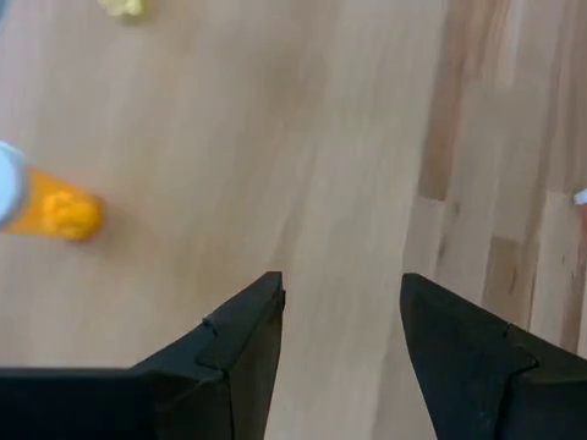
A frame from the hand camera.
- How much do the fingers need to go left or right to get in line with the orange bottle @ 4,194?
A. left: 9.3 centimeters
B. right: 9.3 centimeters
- A
